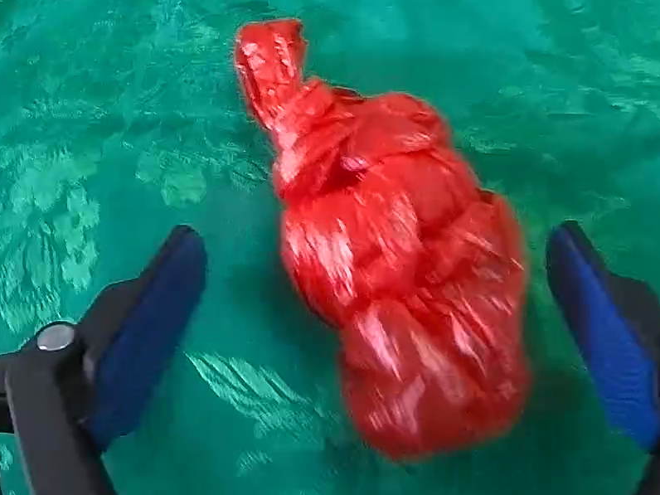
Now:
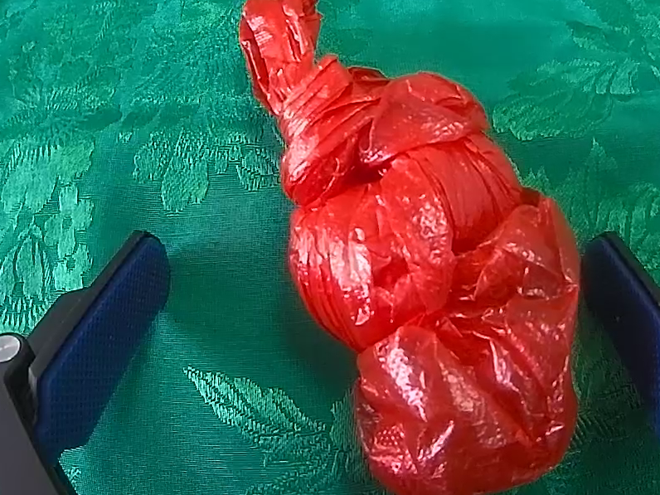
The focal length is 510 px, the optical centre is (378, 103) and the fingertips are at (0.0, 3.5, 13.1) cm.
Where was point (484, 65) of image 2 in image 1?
[449, 86]
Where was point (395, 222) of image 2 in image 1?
[372, 216]
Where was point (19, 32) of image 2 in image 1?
[24, 45]
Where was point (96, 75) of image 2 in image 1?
[99, 88]
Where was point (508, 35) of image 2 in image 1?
[472, 61]
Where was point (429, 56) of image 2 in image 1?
[400, 78]
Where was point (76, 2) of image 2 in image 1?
[79, 19]
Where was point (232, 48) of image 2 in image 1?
[226, 68]
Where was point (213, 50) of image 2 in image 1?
[208, 69]
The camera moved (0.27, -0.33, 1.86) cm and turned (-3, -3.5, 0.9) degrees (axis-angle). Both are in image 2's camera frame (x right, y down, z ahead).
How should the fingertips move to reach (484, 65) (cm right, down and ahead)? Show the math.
Match in image 1: (449, 86)
Lens distortion: small
Corrected for the turn = (449, 86) rotated by (3, 3.5, -0.9) degrees = (481, 57)
Shift in y = 57 - 65 = -8 px, too small to triangulate
Estimated depth ≈ 14.7 cm
Right of the camera = (x - centre x) × depth / focal length = (484 - 378) × 14.7 / 510 = 3.1 cm
Down from the camera = (y - centre y) × depth / focal length = (65 - 103) × 14.7 / 510 = -1.1 cm
Offset = (right, down, depth) - fingertips = (3.1, -1.1, 14.7) - (0.0, 3.5, 13.1) = (3.1, -4.6, 1.6) cm
Would the fingertips close on that exact spot? no
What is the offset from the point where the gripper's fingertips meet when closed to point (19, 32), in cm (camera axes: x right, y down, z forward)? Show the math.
Match in image 1: (24, 45)
Lens distortion: large, but it mostly cancels out here
Corrected for the turn = (24, 45) rotated by (3, 3.5, -0.9) degrees = (65, 26)
Shift in x = 65 - 19 = 46 px
Pixels from centre = 65 - 378 = -313 px
Depth = (focal length × move right - pixels from centre × move ahead) / shift = (510 × 0.27 - (-313) × 1.86) / 46 = (137.7 - (-582.18)) / 46 = 719.88 / 46 = 15.6 cm
Right of the camera ≈ -13.5 cm
Down from the camera ≈ -2.7 cm
Offset = (right, down, depth) - fingertips = (-13.5, -2.7, 15.6) - (0.0, 3.5, 13.1) = (-13.5, -6.2, 2.5) cm
Would the fingertips close on that exact spot? no
